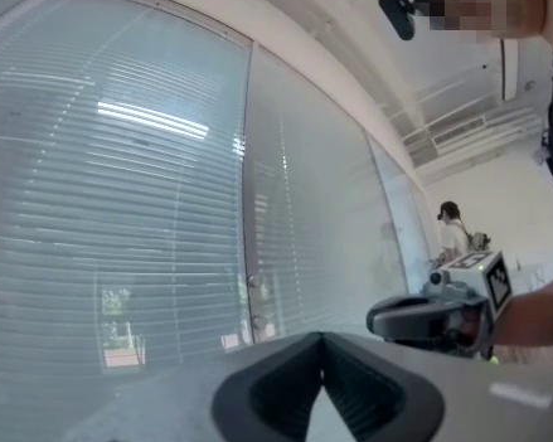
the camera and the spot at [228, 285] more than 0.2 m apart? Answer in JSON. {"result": true}
